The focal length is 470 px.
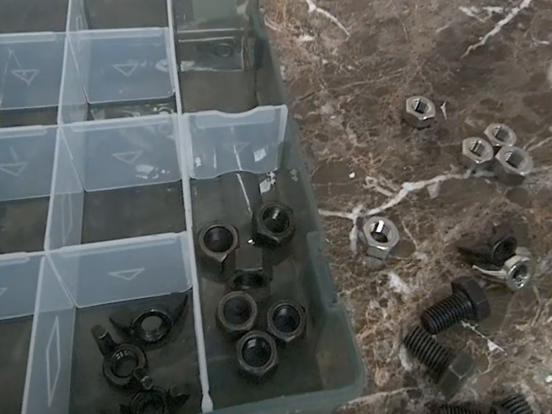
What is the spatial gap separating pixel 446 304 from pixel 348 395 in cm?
9.2

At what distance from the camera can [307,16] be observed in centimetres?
41.6

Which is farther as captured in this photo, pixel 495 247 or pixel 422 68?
pixel 422 68

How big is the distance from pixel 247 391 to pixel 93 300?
9.1 cm

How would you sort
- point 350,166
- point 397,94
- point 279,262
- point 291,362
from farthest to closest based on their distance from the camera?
point 397,94 > point 350,166 > point 279,262 > point 291,362

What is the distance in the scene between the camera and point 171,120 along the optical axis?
0.260m

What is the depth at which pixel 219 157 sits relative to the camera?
29.3cm

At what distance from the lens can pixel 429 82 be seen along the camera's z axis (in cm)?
37.9

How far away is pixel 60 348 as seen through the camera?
22.3 centimetres

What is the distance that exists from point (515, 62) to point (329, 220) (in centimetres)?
23.6

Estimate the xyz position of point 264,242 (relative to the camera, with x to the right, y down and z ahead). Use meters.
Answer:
(-0.006, 0.019, 0.276)

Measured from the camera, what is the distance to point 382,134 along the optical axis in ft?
1.128

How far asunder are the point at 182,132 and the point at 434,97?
213mm

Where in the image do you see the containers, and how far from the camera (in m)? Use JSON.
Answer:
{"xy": [120, 260], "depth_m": 0.226}

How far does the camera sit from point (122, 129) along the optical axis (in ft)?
0.850

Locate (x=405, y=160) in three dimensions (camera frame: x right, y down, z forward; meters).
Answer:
(0.092, -0.032, 0.332)

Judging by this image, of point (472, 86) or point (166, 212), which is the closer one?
point (166, 212)

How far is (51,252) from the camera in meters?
0.209
